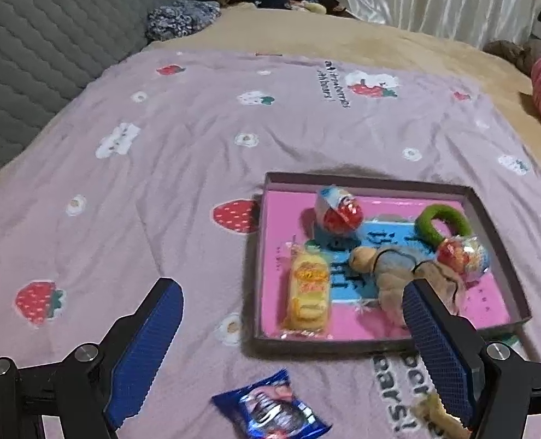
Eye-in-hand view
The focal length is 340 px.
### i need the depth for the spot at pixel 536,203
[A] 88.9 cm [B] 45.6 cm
B

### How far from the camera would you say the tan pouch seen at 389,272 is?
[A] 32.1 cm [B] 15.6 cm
A

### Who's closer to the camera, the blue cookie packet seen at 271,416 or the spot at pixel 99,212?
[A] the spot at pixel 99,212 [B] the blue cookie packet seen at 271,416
B

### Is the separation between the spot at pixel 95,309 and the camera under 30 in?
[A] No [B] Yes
B

